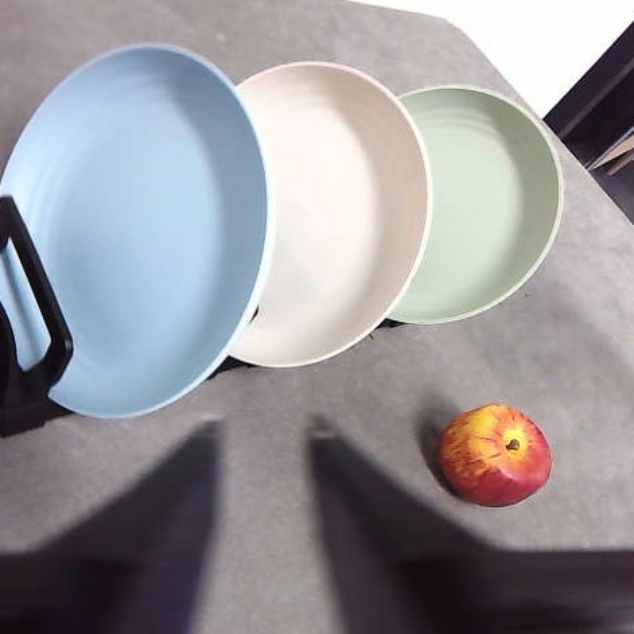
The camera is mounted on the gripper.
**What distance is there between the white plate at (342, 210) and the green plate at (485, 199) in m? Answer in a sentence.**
The direct distance between the white plate at (342, 210) and the green plate at (485, 199) works out to 0.167 m.

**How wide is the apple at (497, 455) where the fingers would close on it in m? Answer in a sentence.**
The apple at (497, 455) is roughly 0.076 m across.

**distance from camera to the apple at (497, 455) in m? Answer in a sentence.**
In camera coordinates, the apple at (497, 455) has a depth of 0.432 m.

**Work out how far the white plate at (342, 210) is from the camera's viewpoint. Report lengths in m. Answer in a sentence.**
Relative to the camera, the white plate at (342, 210) sits at a depth of 0.402 m.

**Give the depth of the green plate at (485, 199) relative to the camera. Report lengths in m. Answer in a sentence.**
The camera's distance to the green plate at (485, 199) comes out to 0.504 m.

